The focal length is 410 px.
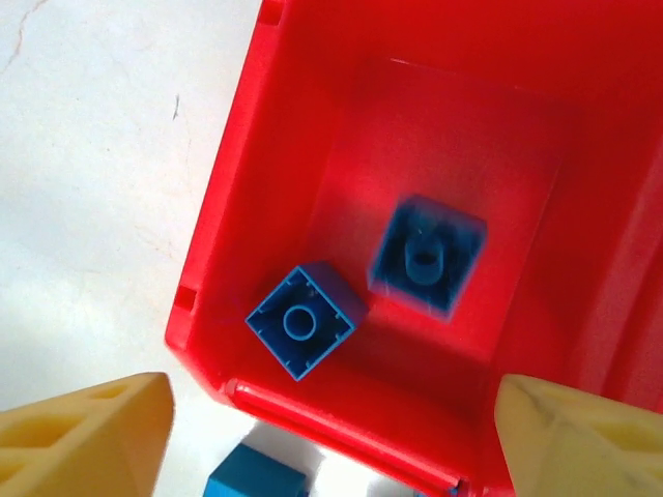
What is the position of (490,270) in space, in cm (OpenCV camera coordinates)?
(6.9, 1.0, 17.5)

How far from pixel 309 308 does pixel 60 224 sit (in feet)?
0.561

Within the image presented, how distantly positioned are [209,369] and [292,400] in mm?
34

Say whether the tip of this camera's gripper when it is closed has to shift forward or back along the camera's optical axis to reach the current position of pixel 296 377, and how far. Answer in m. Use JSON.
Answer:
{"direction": "forward", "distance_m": 0.058}

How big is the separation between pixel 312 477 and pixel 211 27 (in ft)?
0.763

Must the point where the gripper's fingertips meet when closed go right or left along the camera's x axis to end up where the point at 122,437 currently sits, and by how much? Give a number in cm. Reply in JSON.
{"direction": "left", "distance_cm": 4.0}

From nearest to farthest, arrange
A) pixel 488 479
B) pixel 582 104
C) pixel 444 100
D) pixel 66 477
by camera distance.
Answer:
1. pixel 66 477
2. pixel 488 479
3. pixel 582 104
4. pixel 444 100

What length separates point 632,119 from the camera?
115mm

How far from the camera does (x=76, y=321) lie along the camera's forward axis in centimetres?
23.1

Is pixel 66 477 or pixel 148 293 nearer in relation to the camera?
pixel 66 477

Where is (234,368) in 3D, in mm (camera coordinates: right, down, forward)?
(-38, 48, 162)

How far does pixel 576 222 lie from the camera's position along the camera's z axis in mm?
130

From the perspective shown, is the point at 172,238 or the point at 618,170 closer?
the point at 618,170

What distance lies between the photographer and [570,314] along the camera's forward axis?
0.364 feet

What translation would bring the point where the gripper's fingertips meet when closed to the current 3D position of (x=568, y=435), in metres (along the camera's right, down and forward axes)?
(0.039, -0.002, -0.026)

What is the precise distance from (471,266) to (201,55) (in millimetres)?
169

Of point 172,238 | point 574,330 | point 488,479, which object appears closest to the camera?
point 574,330

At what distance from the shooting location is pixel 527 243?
171mm

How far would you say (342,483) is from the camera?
0.197 meters

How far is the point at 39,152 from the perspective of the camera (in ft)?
0.766

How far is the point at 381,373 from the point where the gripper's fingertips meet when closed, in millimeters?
98

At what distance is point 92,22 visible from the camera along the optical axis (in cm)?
22.3

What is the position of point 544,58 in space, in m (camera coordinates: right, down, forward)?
(0.076, -0.067, 0.142)

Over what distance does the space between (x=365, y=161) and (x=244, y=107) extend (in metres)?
0.078

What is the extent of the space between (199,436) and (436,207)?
0.169m

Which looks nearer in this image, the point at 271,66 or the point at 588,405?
the point at 588,405

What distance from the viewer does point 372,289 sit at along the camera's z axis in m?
0.187
